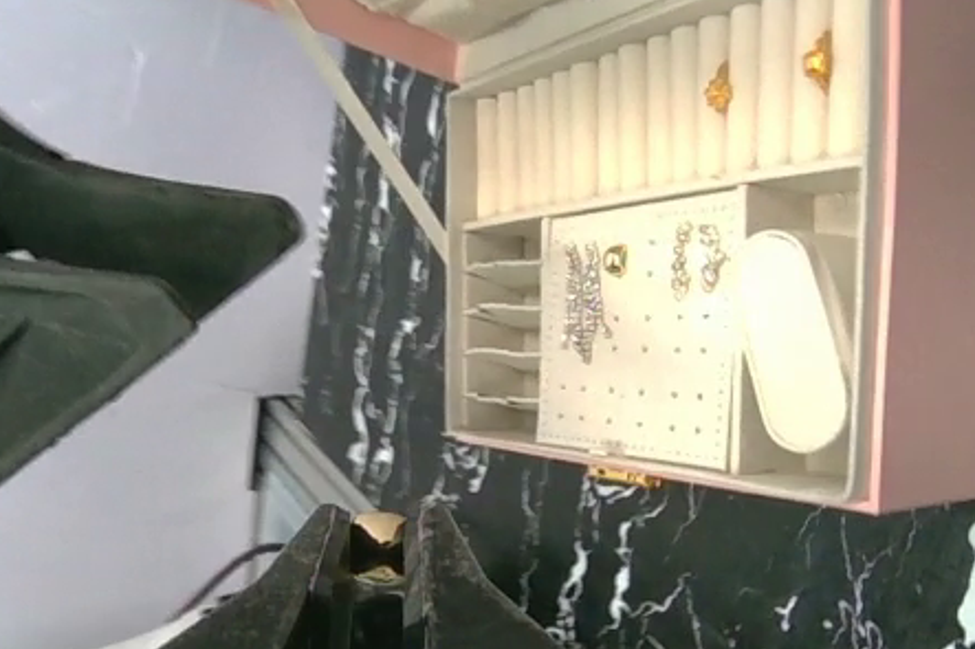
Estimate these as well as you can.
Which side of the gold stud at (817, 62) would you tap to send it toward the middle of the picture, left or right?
Right

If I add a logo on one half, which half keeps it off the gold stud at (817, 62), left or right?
Left

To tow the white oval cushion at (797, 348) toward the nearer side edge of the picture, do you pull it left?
No

